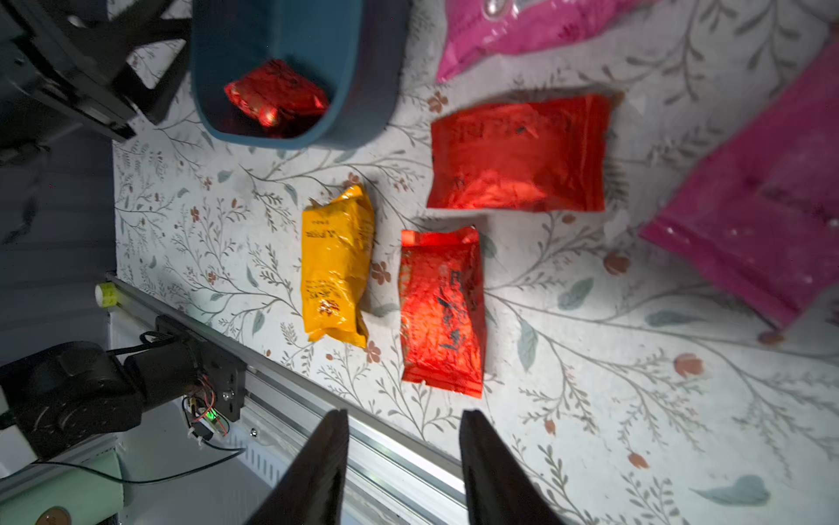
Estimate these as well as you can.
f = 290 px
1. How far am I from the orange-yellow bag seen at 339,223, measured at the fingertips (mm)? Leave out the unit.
142
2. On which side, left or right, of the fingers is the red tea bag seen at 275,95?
left
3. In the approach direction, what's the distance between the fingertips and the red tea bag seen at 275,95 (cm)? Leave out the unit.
18.2
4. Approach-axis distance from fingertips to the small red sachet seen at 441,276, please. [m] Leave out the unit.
0.100
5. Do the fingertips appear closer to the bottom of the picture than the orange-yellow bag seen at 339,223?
yes
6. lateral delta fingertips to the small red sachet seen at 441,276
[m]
0.020 right
